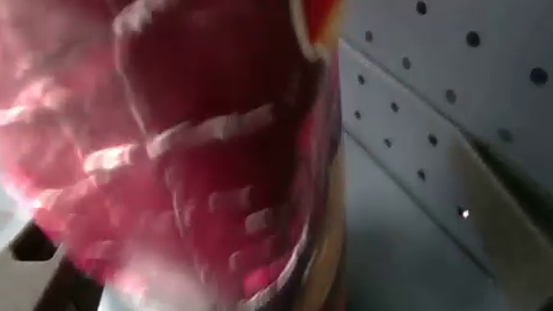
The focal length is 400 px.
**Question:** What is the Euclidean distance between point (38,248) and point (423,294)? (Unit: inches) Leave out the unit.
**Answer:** 6.1

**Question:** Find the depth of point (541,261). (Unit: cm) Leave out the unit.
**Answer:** 8.2

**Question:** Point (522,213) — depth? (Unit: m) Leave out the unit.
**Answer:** 0.087

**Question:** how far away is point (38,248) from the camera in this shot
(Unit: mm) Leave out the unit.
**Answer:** 81

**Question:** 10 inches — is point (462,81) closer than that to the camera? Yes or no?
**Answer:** Yes

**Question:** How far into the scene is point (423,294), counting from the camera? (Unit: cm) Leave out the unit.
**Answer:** 17.9

